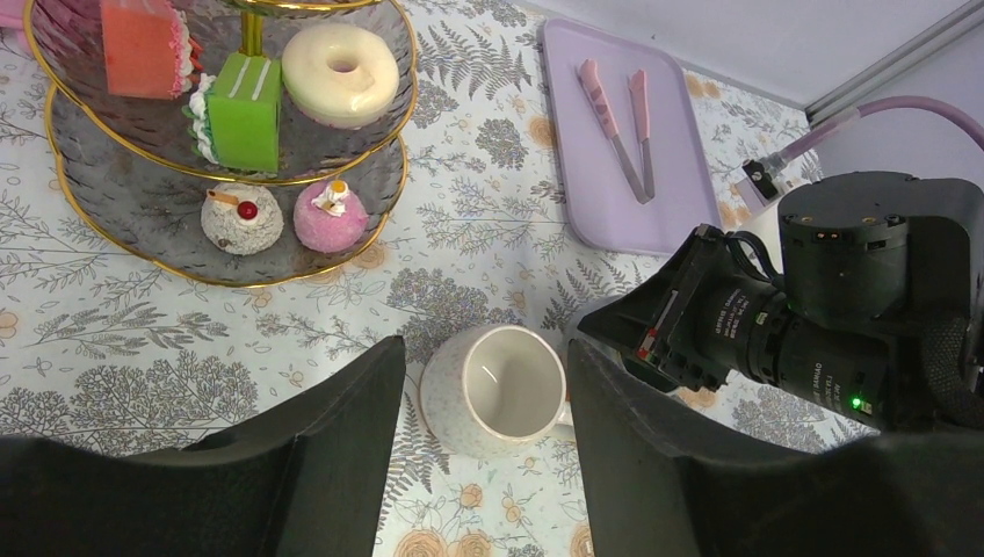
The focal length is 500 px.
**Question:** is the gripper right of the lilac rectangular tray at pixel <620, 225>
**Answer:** no

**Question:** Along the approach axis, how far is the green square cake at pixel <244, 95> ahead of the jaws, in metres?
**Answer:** roughly 0.152 m

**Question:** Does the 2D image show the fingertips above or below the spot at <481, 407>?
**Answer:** above

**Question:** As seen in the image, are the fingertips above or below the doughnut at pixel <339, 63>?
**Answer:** below

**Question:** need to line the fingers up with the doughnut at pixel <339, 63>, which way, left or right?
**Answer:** left

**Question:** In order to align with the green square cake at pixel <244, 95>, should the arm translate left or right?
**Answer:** left

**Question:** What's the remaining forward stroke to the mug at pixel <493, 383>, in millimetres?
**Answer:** roughly 126 mm

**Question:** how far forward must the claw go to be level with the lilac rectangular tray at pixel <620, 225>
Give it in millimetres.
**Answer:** roughly 319 mm

